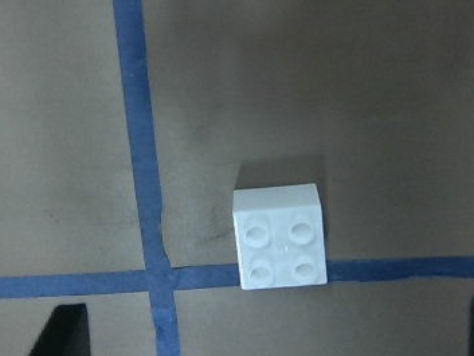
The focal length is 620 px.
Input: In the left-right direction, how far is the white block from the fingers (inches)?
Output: right by 0.2
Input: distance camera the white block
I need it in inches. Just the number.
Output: 8.7
